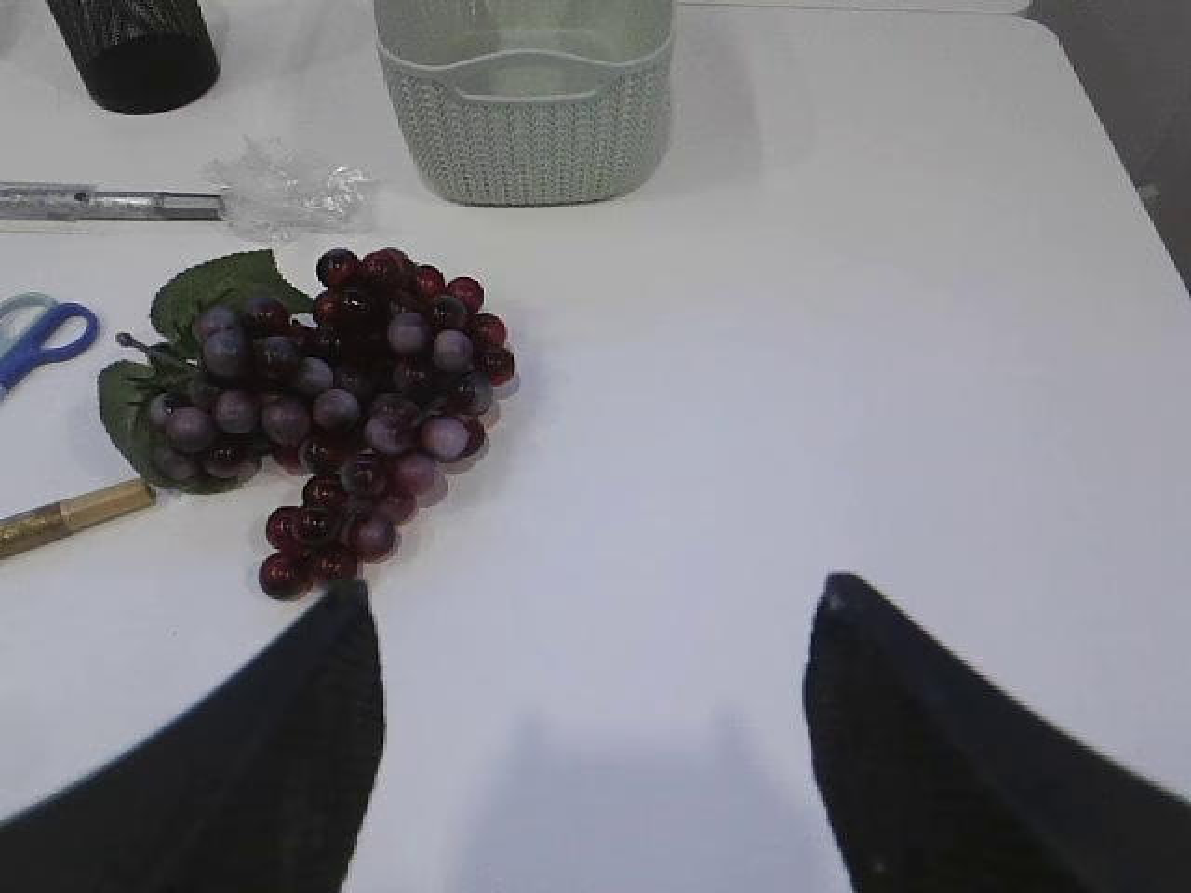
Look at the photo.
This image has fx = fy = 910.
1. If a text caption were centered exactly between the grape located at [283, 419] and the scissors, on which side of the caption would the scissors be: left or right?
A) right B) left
B
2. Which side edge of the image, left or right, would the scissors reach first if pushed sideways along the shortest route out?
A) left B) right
A
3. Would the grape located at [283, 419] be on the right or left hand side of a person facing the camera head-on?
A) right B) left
A
